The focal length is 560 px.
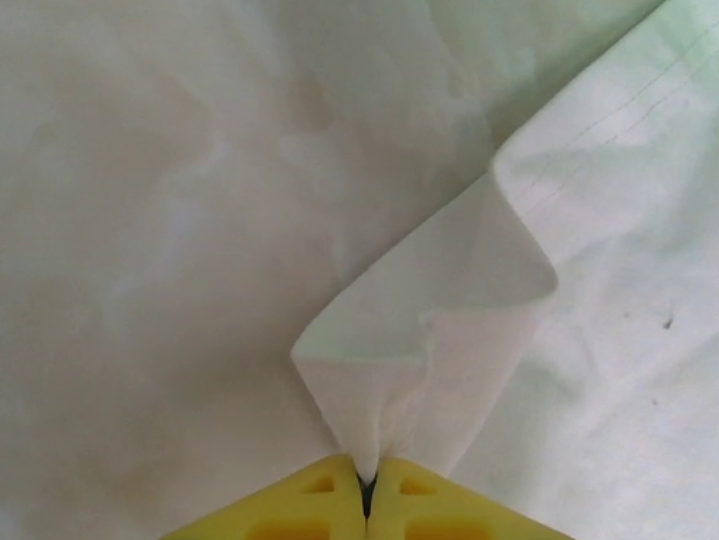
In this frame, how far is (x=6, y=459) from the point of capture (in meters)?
0.096

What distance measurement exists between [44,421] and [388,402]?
62 millimetres

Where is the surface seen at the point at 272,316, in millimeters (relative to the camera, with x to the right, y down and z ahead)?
(-18, 9, 114)

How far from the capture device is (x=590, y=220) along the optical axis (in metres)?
0.143

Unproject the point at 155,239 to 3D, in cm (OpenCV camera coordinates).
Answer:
(-3.8, -0.6, 10.6)

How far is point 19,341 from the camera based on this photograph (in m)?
0.097

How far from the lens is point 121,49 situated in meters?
0.104

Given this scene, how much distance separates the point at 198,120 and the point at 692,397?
0.156 m

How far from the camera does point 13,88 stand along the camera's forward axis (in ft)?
0.317

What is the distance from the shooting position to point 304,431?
4.59 inches

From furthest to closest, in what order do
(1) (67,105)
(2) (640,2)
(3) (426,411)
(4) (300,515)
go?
(2) (640,2), (3) (426,411), (1) (67,105), (4) (300,515)

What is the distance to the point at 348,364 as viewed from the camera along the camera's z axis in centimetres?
11.3

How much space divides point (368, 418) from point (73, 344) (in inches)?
2.15

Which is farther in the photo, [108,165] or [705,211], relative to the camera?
[705,211]

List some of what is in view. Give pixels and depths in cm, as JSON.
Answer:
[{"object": "wrinkled white cloth t-shirt", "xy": [414, 351], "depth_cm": 11.9}]

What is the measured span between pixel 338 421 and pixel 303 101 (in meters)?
0.065

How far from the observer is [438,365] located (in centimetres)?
12.4

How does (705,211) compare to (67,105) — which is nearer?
(67,105)
